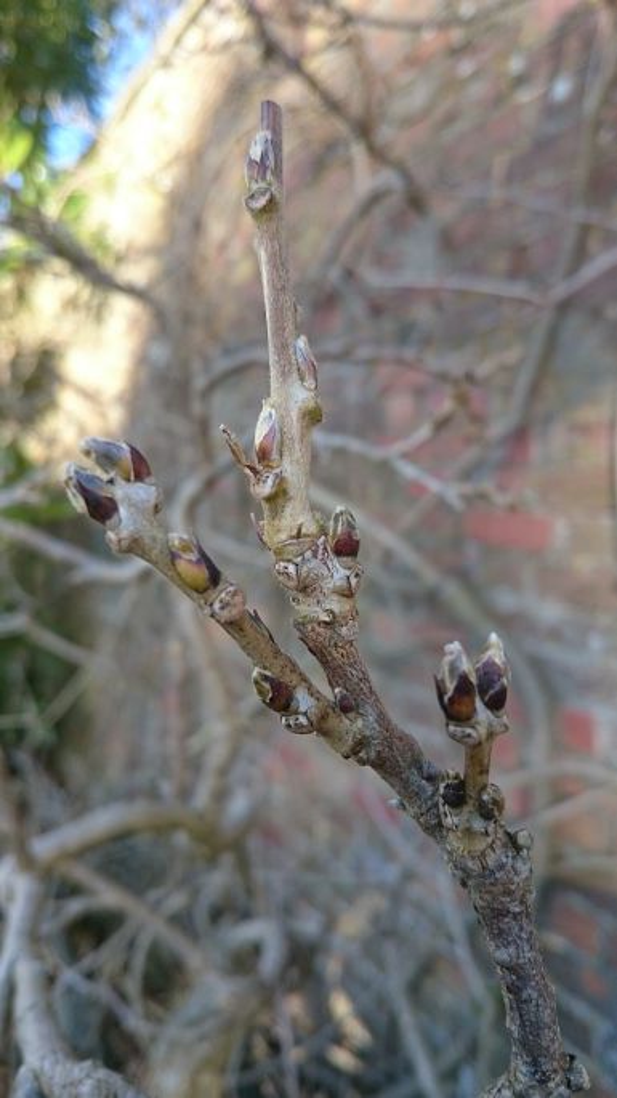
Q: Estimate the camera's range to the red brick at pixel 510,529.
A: From the lens, the red brick at pixel 510,529 is about 2.19 m away.
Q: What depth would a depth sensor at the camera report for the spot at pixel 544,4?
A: From the viewpoint of this photo, the spot at pixel 544,4 is 2.04 m away.
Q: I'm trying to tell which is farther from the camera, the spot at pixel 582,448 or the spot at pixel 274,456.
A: For the spot at pixel 582,448 versus the spot at pixel 274,456, the deeper object is the spot at pixel 582,448.
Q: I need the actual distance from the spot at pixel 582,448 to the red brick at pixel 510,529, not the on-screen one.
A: Measured point to point, the spot at pixel 582,448 and the red brick at pixel 510,529 are 0.25 m apart.
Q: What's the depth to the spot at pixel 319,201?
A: The picture puts the spot at pixel 319,201 at a depth of 2.65 m.
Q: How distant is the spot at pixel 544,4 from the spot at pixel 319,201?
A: A string stretched from the spot at pixel 319,201 to the spot at pixel 544,4 would measure 0.74 m.
